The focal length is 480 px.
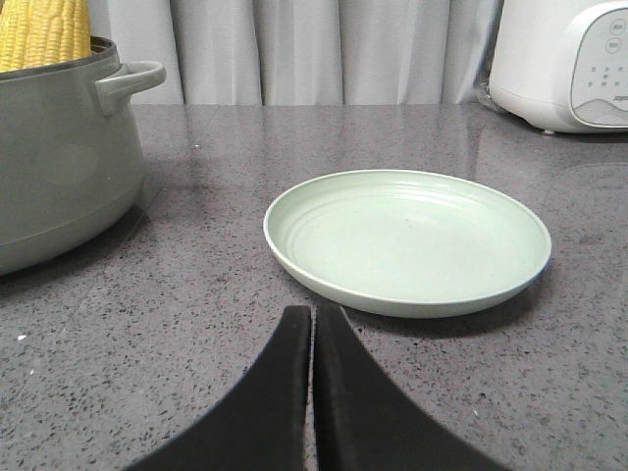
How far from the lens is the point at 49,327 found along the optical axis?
0.959 feet

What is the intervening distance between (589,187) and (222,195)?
1.158 feet

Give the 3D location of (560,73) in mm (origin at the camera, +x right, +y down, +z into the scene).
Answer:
(282, -169, 560)

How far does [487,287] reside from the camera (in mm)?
311

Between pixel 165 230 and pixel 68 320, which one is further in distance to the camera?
pixel 165 230

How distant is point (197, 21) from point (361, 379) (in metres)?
0.741

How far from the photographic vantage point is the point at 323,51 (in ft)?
2.413

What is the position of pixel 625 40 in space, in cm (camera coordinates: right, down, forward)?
(33.7, -19.5, 52.9)

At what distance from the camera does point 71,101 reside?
31.3 cm

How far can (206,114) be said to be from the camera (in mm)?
725

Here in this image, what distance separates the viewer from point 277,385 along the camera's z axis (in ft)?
0.264

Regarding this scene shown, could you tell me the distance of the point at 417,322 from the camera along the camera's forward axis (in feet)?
0.956

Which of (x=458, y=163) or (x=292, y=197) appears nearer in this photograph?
(x=292, y=197)

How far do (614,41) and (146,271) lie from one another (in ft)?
1.745

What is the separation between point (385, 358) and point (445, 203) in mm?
183

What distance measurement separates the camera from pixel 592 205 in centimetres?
43.8

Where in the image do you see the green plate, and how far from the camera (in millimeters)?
[407,240], 366 millimeters

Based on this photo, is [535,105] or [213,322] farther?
[535,105]
